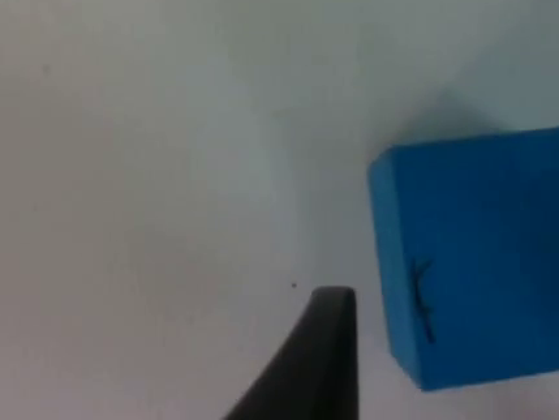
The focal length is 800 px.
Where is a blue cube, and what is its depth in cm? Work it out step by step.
Location: (511, 251)
Endpoints: (490, 135), (524, 376)
Span in the image = √((524 − 490)² + (376 − 135)²) = 243 px
True span ≈ 4.9 cm
Distance = focal length × true span / span in the image = 800 × 4.9 / 243 = 16.1 cm
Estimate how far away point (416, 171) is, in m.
0.166
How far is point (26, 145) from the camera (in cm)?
20.9
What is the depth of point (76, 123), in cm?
21.1
